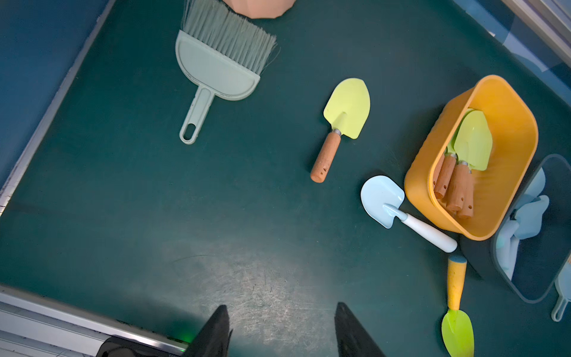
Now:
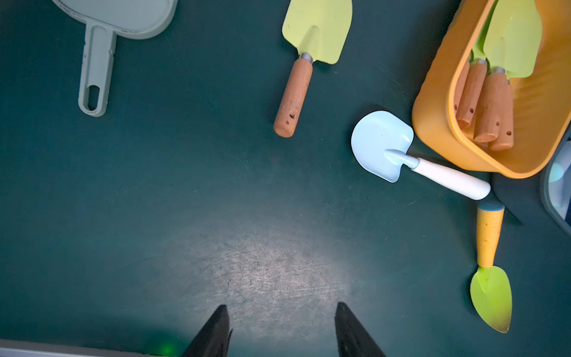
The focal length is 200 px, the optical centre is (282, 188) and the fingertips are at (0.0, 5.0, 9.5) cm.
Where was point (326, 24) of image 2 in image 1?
[352, 112]
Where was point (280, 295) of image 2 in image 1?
[292, 305]
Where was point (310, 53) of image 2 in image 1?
[339, 129]
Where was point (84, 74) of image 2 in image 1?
[188, 116]
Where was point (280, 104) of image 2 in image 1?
[316, 159]
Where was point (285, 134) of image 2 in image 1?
[317, 181]
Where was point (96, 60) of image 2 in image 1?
[198, 108]
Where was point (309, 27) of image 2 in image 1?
[340, 112]
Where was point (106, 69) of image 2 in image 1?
[203, 115]
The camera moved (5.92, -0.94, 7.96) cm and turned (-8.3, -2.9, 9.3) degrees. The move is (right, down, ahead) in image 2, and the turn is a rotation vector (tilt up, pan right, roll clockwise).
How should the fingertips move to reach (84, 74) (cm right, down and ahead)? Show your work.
Match in image 1: (188, 116)
Lens distortion: small
Corrected for the turn = (188, 116) rotated by (8.3, 2.9, -9.3) degrees = (182, 100)
Disparity in x = 182 − 84 = 98 px
Pixels from centre = 182 − 282 = -100 px
Depth = (focal length × move right − pixels from centre × move ahead) ÷ disparity = (200 × 5.92 − (-100) × 7.96) ÷ 98 = (1184 − (-796)) ÷ 98 = 1980 ÷ 98 = 20.2 cm
Right of the camera ≈ -20.1 cm
Down from the camera ≈ -10.9 cm
Offset = (right, down, depth) − fingertips = (-20.1, -10.9, 20.2) − (0.0, 5.0, 9.5) = (-20.1, -15.9, 10.7) cm
Is that point where the fingertips would close? no
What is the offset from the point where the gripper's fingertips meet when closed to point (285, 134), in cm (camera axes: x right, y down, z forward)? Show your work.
Match in image 1: (317, 181)
Lens distortion: small
Corrected for the turn = (317, 181) rotated by (8.3, 2.9, -9.3) degrees = (324, 145)
Disparity in x = 324 − 285 = 39 px
Pixels from centre = 324 − 282 = 42 px
Depth = (focal length × move right − pixels from centre × move ahead) ÷ disparity = (200 × 5.92 − 42 × 7.96) ÷ 39 = (1184 − 334.32) ÷ 39 = 849.68 ÷ 39 = 21.8 cm
Right of the camera ≈ 0.3 cm
Down from the camera ≈ -5.4 cm
Offset = (right, down, depth) − fingertips = (0.3, -5.4, 21.8) − (0.0, 5.0, 9.5) = (0.3, -10.4, 12.3) cm
Is that point where the fingertips would close? no
